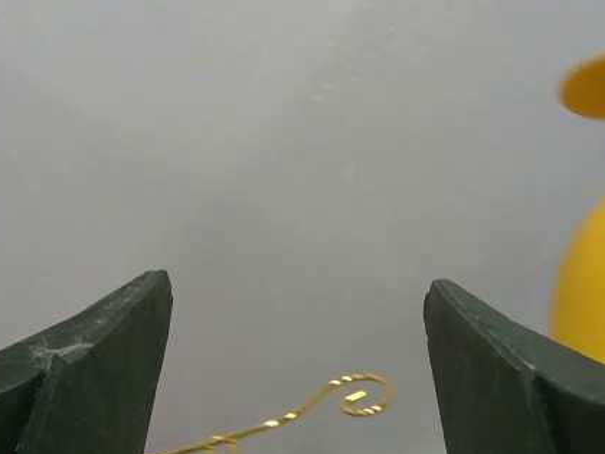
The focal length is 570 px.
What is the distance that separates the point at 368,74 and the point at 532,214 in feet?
0.86

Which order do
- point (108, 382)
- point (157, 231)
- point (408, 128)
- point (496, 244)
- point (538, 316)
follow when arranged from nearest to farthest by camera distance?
point (108, 382) < point (157, 231) < point (408, 128) < point (496, 244) < point (538, 316)

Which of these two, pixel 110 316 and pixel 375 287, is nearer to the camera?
pixel 110 316

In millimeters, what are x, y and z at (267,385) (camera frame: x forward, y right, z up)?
(581, -36, -162)

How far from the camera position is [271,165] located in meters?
0.53

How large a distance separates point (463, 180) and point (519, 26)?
16.8 cm

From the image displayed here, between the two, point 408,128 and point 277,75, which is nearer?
point 277,75

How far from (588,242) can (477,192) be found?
347 mm

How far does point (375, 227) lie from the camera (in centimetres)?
57.8

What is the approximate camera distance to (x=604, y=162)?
2.163 ft

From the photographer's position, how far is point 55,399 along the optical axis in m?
0.08

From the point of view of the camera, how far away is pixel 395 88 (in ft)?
1.80

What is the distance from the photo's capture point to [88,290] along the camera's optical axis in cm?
49.8

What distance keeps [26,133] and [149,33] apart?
12.8 cm

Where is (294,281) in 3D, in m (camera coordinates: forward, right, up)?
(0.563, -0.008, -0.054)

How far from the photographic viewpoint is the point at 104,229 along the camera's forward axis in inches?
19.28

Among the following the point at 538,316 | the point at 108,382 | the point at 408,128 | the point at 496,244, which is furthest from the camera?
the point at 538,316

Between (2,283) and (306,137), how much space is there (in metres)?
0.29

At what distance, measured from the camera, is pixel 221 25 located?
48.2 cm

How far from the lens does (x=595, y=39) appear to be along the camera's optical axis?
2.007ft

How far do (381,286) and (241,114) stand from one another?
0.23 metres

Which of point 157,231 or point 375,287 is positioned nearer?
point 157,231

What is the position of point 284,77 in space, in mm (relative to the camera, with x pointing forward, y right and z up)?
(511, -16, 136)
